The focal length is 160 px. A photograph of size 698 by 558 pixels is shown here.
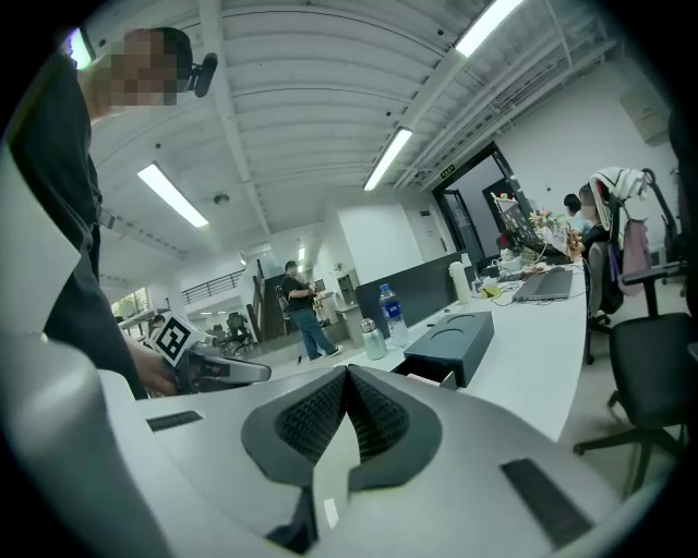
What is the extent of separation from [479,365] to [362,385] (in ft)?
1.19

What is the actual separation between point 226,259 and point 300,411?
461.4cm

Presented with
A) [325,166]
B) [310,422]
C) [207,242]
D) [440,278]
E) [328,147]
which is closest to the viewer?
[310,422]

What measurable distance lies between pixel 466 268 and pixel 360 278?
6.469 feet

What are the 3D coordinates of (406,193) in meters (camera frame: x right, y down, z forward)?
(1.239, -1.986, 3.282)

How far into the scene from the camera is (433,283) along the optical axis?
722mm

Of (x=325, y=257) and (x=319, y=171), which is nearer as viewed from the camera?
(x=319, y=171)

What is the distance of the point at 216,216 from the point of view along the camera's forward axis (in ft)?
7.17

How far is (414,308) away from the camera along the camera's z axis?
67.1cm

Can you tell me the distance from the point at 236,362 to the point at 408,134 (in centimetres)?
232.2

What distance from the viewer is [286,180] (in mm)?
2178

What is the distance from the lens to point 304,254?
4.01 metres

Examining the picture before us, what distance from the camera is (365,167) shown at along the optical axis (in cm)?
246.1

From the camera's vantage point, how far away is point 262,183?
2028 mm

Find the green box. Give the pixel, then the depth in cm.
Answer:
[452, 340], 32.9 cm

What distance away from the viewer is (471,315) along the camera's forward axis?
15.96 inches

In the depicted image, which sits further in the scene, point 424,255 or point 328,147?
point 424,255

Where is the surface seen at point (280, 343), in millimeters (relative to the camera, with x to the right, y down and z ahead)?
(-1617, 1419, 3568)
